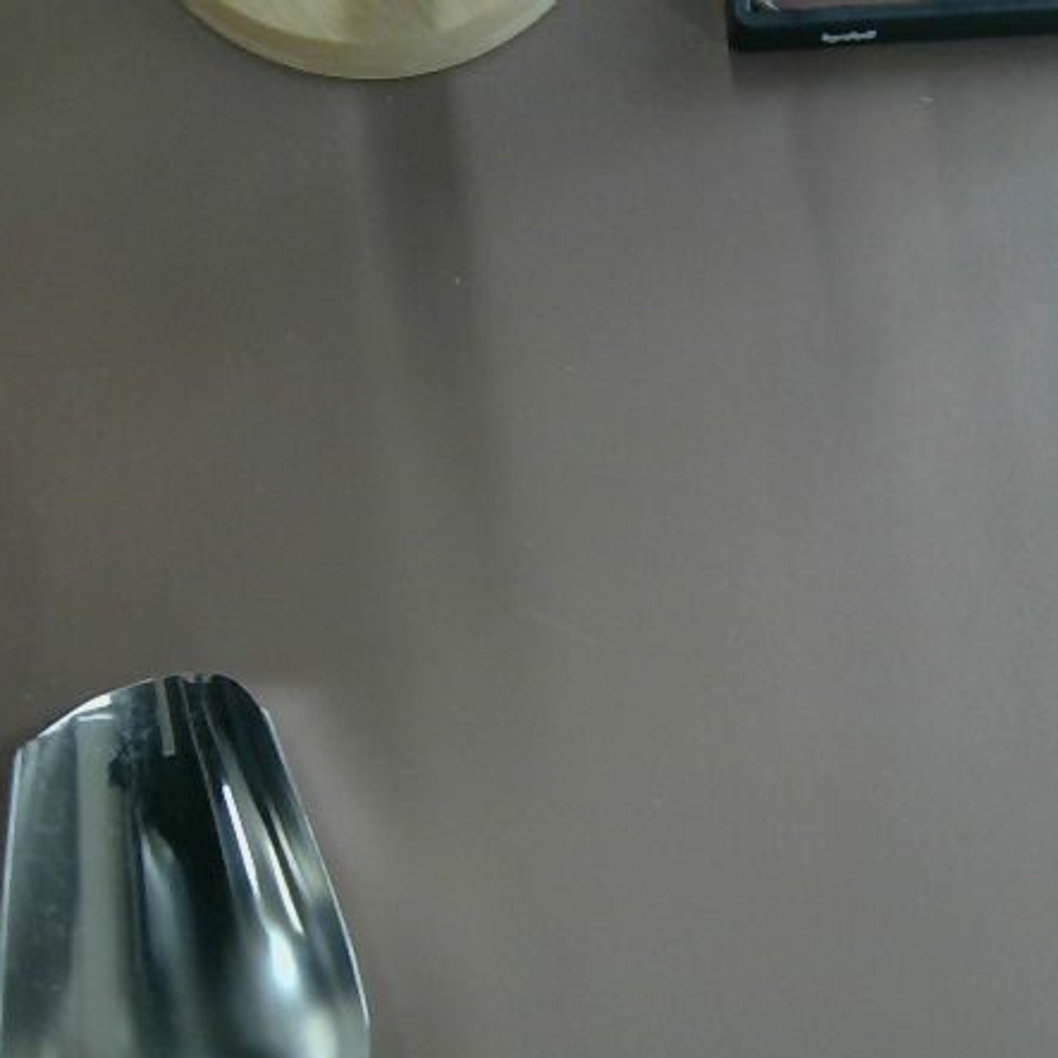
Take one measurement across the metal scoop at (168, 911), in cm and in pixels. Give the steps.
True span ≈ 8.8 cm
Opposite edges: (1, 911), (340, 911)
Span in pixels = 340 − 1 = 339 px
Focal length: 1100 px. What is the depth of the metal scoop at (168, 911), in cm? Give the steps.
Distance = focal length × true span / span in pixels = 1100 × 8.8 / 339 = 28.6 cm
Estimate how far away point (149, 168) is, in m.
0.314
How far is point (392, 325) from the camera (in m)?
0.318
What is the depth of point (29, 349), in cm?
31.4
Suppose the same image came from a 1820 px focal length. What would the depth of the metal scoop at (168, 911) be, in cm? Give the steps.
Distance = focal length × true span / span in pixels = 1820 × 8.8 / 339 = 47.2 cm
